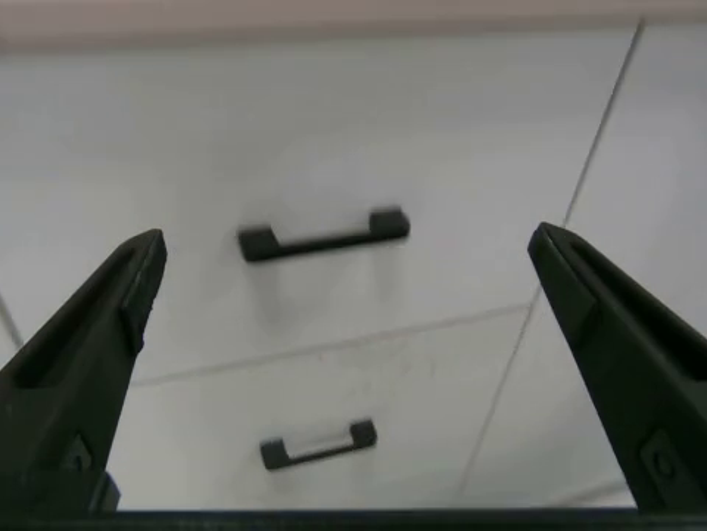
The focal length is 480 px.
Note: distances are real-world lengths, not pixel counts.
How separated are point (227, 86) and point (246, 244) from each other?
7.4 centimetres

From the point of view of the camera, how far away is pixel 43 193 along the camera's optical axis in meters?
0.198

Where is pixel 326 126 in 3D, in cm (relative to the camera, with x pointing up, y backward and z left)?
(6.7, -23.6, 1.3)

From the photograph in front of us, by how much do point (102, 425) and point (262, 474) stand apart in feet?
1.160

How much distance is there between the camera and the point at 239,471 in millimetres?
389

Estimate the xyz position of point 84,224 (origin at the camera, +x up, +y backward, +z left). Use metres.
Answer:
(0.018, -0.213, 0.121)

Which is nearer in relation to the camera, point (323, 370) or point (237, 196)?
point (237, 196)

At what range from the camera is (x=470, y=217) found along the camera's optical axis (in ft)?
1.049

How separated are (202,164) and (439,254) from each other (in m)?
0.170

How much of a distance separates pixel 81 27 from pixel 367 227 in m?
0.170

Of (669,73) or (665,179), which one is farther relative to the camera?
(665,179)

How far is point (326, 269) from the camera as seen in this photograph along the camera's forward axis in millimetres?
293

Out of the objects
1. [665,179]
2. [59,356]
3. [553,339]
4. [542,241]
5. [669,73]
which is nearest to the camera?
[59,356]

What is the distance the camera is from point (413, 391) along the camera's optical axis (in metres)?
0.424

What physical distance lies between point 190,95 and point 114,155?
4.1cm

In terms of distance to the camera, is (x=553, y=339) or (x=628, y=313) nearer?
(x=628, y=313)

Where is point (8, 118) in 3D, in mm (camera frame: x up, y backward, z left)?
(55, -176, 130)

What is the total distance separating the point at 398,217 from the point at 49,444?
0.775 feet

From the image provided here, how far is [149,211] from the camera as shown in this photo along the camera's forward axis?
0.223 metres

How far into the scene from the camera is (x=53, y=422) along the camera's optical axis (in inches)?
2.74

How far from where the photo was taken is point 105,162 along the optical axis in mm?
201

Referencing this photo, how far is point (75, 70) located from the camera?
176 millimetres

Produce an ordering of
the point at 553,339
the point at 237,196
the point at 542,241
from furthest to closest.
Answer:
the point at 553,339 → the point at 237,196 → the point at 542,241
